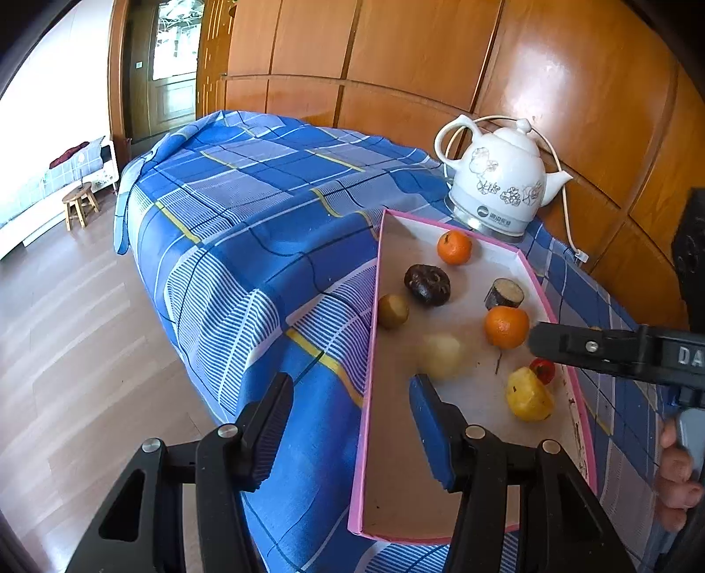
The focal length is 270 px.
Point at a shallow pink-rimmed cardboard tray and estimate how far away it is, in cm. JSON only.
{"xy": [397, 502], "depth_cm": 12.4}
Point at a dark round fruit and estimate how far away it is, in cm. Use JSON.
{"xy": [427, 281], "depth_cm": 21.8}
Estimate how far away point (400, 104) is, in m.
0.518
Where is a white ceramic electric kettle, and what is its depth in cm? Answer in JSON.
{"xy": [502, 184], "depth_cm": 30.7}
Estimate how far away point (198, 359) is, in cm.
20.2
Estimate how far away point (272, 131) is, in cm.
55.1
